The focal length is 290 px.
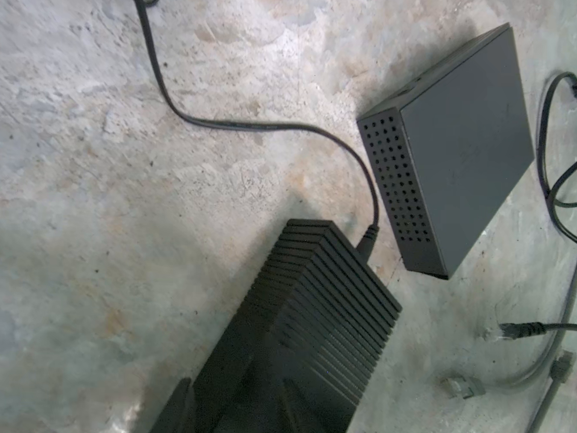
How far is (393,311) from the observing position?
0.15 meters

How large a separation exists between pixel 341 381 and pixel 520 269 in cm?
29.0

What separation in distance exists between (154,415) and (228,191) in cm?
8.9

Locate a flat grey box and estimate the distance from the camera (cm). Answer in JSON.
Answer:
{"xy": [461, 141], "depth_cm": 20.0}

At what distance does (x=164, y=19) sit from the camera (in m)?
0.11

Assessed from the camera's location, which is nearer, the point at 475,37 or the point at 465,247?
the point at 465,247

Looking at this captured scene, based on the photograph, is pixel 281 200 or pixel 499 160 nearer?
pixel 281 200

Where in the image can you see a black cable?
(523, 328)

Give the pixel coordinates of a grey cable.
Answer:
[572, 287]

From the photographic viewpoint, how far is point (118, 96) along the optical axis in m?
0.10

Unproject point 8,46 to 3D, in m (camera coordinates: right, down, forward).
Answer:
(-0.086, -0.049, 0.076)

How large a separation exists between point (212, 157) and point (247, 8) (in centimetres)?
6.7

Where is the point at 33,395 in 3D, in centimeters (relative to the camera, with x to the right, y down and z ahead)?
(-8.2, 5.4, 7.7)

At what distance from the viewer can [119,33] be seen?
3.80 inches

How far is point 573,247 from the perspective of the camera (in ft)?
1.46

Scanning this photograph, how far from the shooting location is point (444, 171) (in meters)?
0.19

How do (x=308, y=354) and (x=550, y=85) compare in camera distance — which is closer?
(x=308, y=354)

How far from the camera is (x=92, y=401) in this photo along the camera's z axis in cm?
8.8

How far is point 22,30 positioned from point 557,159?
0.51 meters

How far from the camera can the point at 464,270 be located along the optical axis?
260 mm
